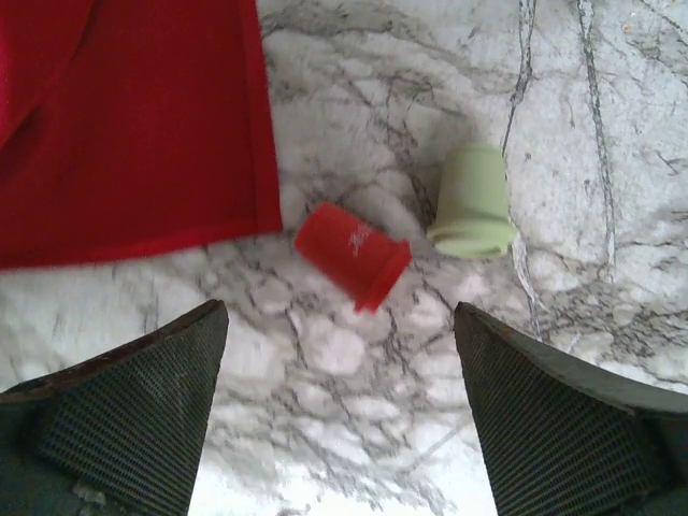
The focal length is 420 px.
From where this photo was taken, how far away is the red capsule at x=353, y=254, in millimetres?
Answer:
165
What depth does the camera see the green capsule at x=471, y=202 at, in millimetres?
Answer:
169
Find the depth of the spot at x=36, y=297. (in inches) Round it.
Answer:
7
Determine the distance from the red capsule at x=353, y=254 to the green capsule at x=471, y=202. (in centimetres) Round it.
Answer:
5
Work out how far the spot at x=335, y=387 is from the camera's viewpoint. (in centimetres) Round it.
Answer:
19
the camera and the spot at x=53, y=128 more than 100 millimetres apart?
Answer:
Yes
